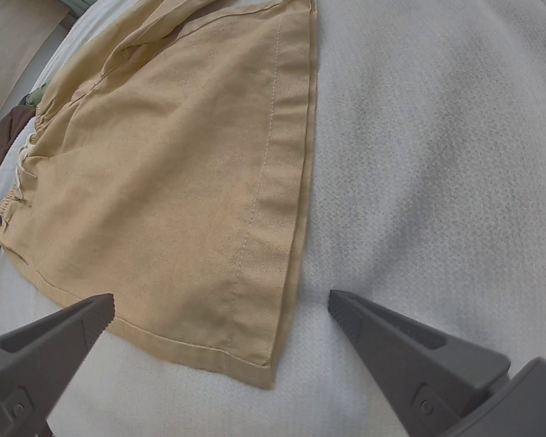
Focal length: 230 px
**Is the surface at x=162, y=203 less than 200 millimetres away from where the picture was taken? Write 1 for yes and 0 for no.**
1

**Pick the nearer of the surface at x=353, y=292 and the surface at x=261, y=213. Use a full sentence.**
Looking at the surface at x=353, y=292 and the surface at x=261, y=213, what sits nearer the lens is the surface at x=353, y=292.

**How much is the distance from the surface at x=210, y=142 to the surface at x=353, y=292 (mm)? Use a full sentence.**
The estimated distance from the surface at x=353, y=292 to the surface at x=210, y=142 is 106 millimetres.

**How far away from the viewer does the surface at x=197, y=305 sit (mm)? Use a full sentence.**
The depth at the surface at x=197, y=305 is 107 millimetres.

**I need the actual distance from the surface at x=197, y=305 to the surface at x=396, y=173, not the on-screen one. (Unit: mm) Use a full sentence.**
The surface at x=197, y=305 and the surface at x=396, y=173 are 106 millimetres apart.

